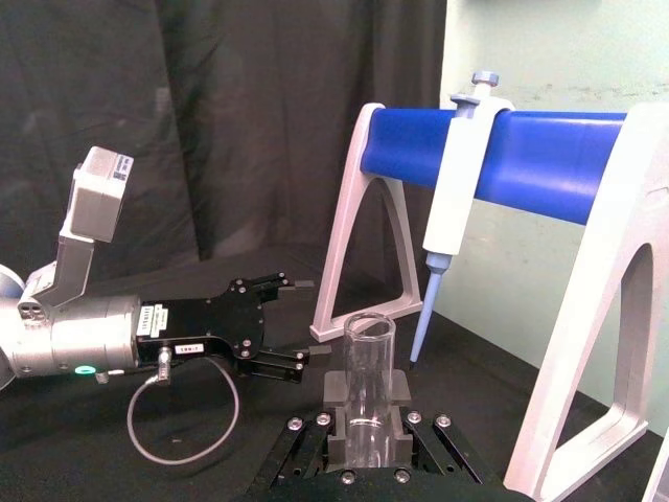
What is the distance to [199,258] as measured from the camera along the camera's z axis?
75.1 centimetres

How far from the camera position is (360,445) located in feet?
0.465

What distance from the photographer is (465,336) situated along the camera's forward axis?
515 millimetres

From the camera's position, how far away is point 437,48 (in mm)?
753

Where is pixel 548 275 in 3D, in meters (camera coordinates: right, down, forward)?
(0.378, 0.042, 0.720)

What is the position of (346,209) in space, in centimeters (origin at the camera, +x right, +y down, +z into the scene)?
(1.5, -4.8, 46.7)

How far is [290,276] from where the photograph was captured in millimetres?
689

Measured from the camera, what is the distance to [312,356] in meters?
0.334

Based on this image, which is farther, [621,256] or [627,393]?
[627,393]

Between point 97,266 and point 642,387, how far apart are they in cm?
73.1

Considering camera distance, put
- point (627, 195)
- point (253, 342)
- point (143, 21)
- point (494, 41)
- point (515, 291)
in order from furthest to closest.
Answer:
point (515, 291) > point (494, 41) > point (143, 21) > point (253, 342) > point (627, 195)

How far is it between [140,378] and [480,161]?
40.0 centimetres

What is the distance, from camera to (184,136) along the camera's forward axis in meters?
0.668

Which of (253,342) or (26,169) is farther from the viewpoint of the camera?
(26,169)

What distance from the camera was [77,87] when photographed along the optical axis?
1.875 ft

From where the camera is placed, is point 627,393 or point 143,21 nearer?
point 627,393

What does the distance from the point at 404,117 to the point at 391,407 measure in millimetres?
317

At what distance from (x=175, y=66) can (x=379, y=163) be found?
1.320ft

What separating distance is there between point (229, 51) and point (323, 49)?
0.164 m

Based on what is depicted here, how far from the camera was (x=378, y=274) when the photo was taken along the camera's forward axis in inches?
36.20

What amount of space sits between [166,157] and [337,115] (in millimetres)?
313

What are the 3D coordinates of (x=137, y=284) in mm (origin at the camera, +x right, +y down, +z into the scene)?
(-321, 54, 671)

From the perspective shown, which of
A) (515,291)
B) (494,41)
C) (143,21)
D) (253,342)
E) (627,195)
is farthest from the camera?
(515,291)
